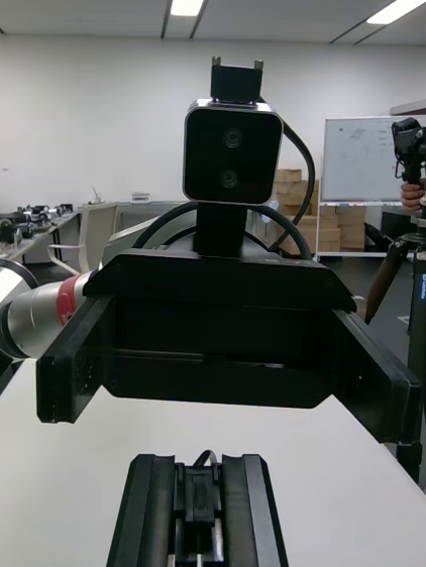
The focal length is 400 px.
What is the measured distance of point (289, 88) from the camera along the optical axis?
5.29 metres

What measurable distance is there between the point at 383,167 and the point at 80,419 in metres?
4.70

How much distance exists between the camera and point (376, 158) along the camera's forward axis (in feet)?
15.00

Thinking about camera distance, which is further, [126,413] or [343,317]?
[126,413]

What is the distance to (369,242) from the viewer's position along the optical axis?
5266 mm

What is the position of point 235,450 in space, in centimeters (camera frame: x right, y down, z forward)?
(3.9, 28.6, 68.6)

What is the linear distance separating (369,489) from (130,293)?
23.35 inches

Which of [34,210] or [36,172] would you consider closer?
[34,210]

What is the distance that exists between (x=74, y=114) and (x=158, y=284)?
558.6 cm

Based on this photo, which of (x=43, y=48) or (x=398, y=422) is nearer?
(x=398, y=422)

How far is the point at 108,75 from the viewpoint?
16.311ft

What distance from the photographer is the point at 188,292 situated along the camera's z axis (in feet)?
0.55

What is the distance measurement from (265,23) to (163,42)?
52.15 inches

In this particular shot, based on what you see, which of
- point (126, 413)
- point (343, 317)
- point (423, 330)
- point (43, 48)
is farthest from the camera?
point (43, 48)

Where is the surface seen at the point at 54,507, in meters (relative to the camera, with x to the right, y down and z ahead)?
(-0.227, 0.321, 0.564)

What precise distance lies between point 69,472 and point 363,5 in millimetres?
5266

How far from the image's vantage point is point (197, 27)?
15.414 ft

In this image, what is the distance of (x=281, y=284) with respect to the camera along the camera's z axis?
167mm

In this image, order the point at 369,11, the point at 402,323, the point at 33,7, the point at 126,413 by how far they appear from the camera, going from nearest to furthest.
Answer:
the point at 126,413, the point at 402,323, the point at 33,7, the point at 369,11

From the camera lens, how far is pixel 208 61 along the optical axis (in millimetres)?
5106

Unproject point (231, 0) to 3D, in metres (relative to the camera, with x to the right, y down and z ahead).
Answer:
(0.196, -2.965, 4.046)

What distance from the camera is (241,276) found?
0.17 meters

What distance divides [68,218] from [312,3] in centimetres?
349.8
